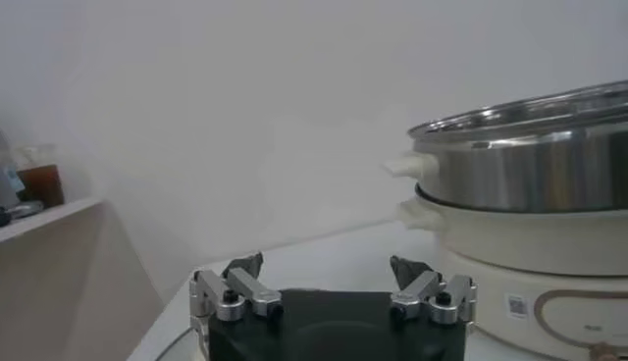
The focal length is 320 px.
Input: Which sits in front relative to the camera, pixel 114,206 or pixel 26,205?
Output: Pixel 26,205.
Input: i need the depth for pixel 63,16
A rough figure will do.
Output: Approximately 24 inches.
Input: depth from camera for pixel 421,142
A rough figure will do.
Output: Approximately 14 inches.
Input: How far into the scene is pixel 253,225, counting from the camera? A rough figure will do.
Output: Approximately 29 inches.
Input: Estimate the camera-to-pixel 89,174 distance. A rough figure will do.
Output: Approximately 27 inches.
